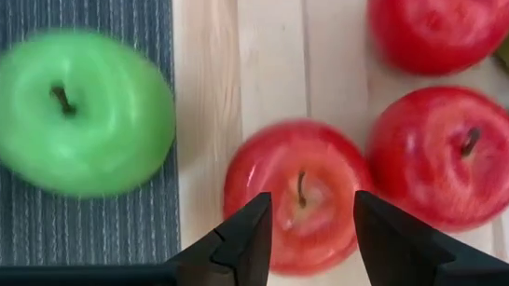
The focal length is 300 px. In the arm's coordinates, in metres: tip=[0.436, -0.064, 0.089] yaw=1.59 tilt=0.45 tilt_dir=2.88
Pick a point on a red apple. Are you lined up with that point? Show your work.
Red apple: pixel (296, 197)
Where the gripper would land: (301, 200)
Gap right in the image ~ -0.001 m
Gap up in the image ~ 0.002 m
Image right, in the arm's axes = (cos(yaw), sin(yaw)) = (cos(1.59), sin(1.59)) = (-0.019, 1.000)
Image up, in the arm's axes = (-sin(yaw), cos(yaw)) = (-1.000, -0.019)
Move = gap right * image right + gap up * image up = -0.001 * (-0.019, 1.000) + 0.002 * (-1.000, -0.019) = (-0.002, -0.001) m
New position = tip + move = (0.436, -0.064) + (-0.002, -0.001) = (0.434, -0.065) m
Length of the move = sqrt((-0.002)**2 + (-0.001)**2) = 0.002 m
Lined up (within 0.02 m)? 0.002 < 0.02, so yes
